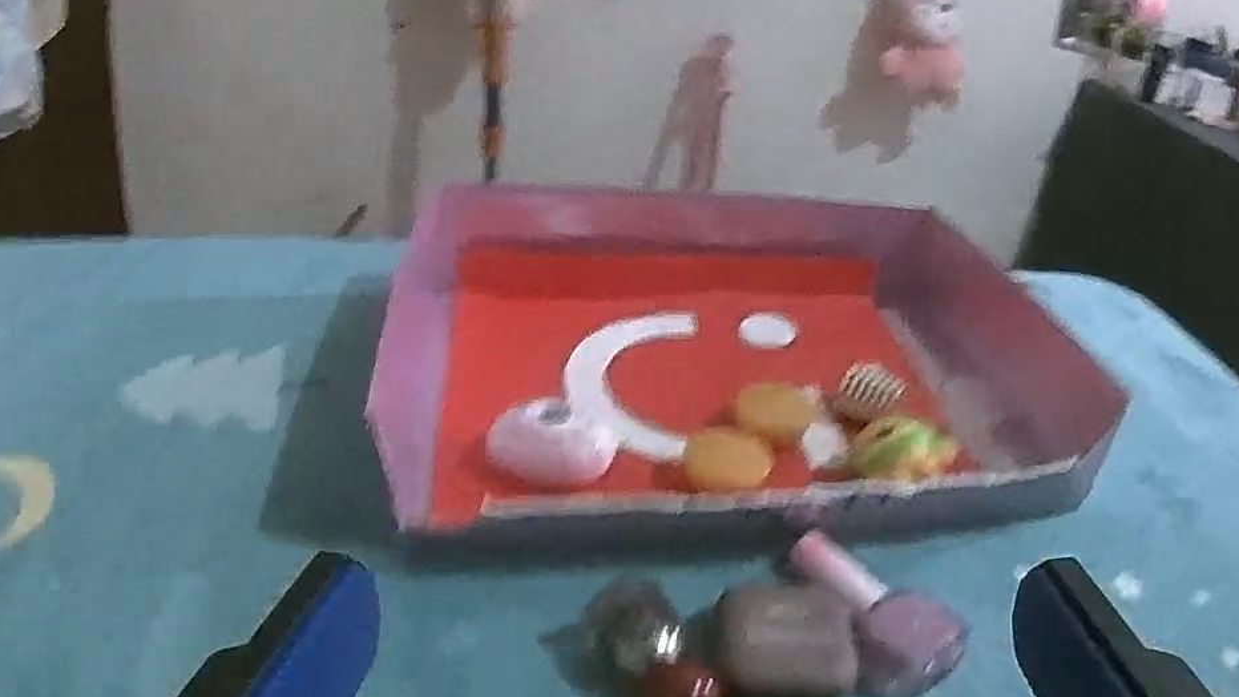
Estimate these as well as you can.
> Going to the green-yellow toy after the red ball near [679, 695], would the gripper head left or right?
right
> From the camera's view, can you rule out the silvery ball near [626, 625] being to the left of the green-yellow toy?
no
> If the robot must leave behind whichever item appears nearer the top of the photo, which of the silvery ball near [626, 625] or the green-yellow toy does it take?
the silvery ball
